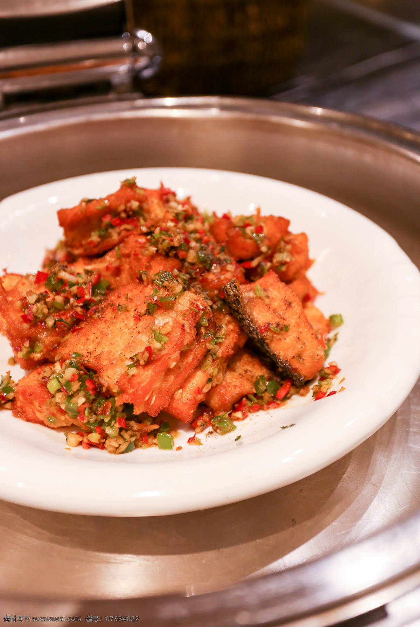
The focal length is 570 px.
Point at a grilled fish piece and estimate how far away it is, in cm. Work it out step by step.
Position in the image: (278, 325)
Opposite edges: (233, 279), (315, 373)
Span in pixels = √((315 - 233)² + (373 - 279)²) = 125 px
Physical span ≈ 7.1 cm
Distance = focal length × physical span / span in pixels = 570 × 7.1 / 125 = 32.4 cm
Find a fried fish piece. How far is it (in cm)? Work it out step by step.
Position in the image: (137, 342)
Opposite edges: (99, 378), (191, 292)
Span in pixels = √((191 - 99)² + (378 - 292)²) = 126 px
Physical span ≈ 6.7 cm
Distance = focal length × physical span / span in pixels = 570 × 6.7 / 126 = 30.3 cm
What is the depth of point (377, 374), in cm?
28.8
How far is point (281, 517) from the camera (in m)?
0.289
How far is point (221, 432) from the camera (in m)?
0.309
